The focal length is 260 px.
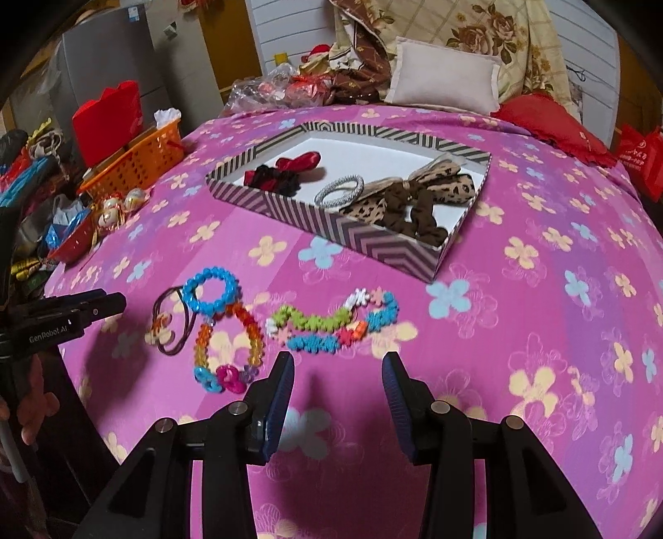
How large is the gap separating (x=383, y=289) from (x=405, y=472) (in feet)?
0.419

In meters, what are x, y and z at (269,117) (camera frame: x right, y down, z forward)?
(-0.198, -0.552, 0.640)

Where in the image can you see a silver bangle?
[339,191]

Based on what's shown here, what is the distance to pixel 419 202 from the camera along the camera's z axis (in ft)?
0.696

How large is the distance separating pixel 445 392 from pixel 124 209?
0.586 m

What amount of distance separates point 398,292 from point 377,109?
1.803ft

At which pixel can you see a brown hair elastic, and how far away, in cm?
[170, 327], 19.6 cm

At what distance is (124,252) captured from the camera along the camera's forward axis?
300mm

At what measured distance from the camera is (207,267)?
236mm

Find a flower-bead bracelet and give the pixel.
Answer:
(331, 324)

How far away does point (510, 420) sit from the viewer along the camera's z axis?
59 mm

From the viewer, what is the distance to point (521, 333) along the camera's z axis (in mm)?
148

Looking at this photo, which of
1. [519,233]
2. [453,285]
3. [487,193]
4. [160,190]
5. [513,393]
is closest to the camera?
[513,393]

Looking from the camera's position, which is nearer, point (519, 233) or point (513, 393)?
point (513, 393)

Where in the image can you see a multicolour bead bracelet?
(232, 353)

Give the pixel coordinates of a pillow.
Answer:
(448, 78)

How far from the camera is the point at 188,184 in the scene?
0.395 m

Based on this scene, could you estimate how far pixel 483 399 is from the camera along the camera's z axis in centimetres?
12.8

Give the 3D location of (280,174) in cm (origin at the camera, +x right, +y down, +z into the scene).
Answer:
(-6.5, -14.7, 28.4)

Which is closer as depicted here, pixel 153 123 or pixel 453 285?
pixel 453 285

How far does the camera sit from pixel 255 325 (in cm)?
18.0

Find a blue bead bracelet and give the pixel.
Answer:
(211, 295)

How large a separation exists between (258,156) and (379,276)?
0.994 ft
